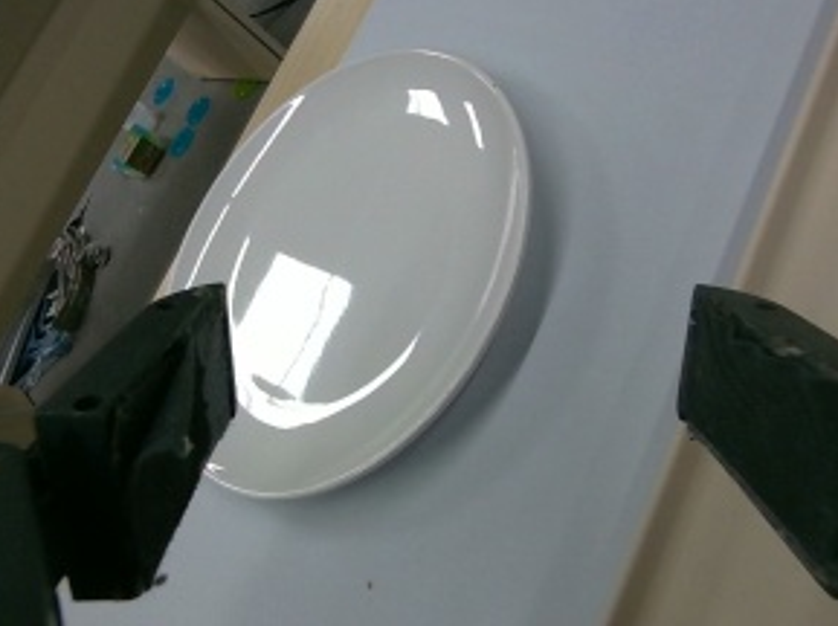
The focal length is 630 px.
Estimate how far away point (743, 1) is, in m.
0.217
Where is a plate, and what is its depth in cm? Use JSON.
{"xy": [355, 233], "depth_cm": 28.6}
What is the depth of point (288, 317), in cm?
28.9
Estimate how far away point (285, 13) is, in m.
1.727
